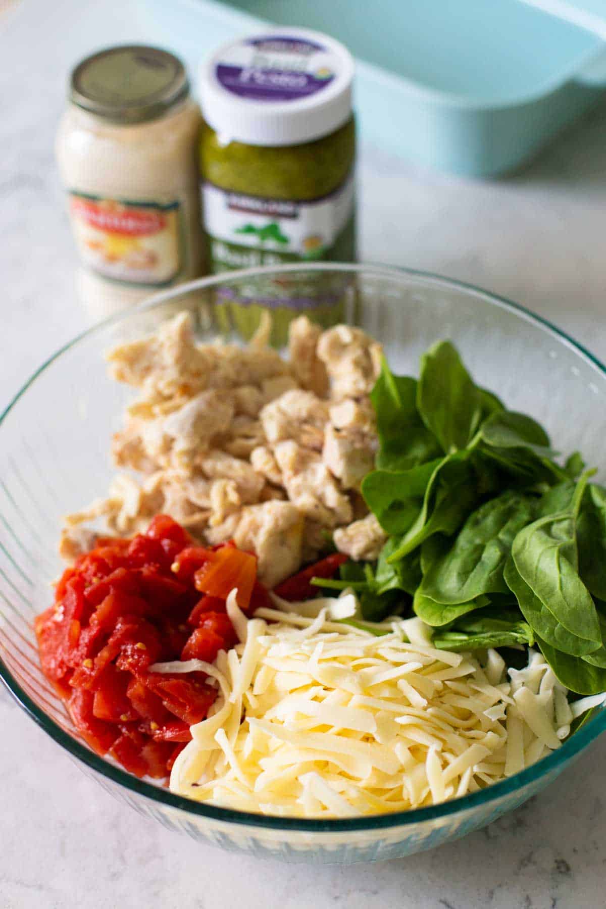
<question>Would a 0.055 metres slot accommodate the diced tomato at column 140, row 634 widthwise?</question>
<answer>no</answer>
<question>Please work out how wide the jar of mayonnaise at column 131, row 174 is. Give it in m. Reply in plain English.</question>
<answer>The jar of mayonnaise at column 131, row 174: about 0.074 metres.</answer>
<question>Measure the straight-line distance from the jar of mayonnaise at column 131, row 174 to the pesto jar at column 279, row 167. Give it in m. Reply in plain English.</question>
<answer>About 0.084 metres, straight-line.</answer>
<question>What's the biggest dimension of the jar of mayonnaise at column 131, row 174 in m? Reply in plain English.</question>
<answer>I'd put the jar of mayonnaise at column 131, row 174 at 0.140 metres.</answer>
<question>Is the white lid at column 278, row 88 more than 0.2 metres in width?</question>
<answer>no</answer>
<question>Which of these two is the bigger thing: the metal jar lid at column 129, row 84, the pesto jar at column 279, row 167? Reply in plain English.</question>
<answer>The pesto jar comes out bigger.</answer>
